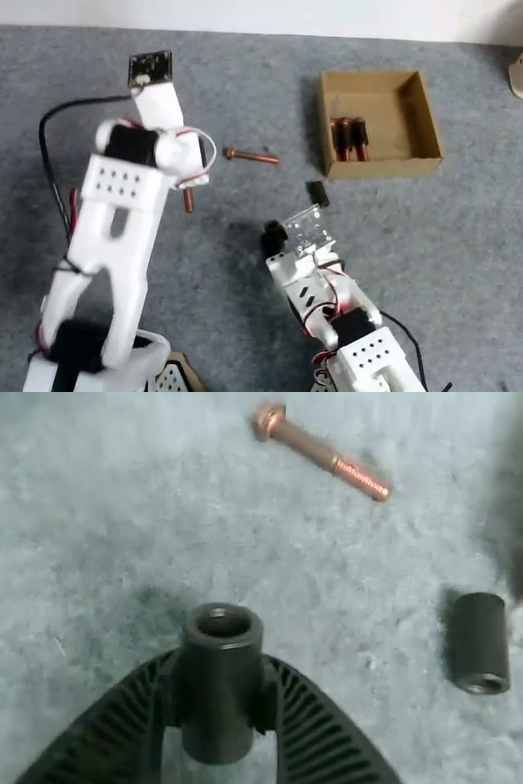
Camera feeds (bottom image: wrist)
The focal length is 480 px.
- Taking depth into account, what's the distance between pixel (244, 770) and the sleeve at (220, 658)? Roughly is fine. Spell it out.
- Sixty-nine millimetres.
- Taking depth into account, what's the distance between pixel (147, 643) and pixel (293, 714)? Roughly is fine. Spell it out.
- Eighty-nine millimetres.
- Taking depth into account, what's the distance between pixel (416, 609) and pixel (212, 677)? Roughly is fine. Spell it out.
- One hundred sixteen millimetres.
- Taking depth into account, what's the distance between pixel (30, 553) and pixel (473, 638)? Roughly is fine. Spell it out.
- One hundred seventy-three millimetres.
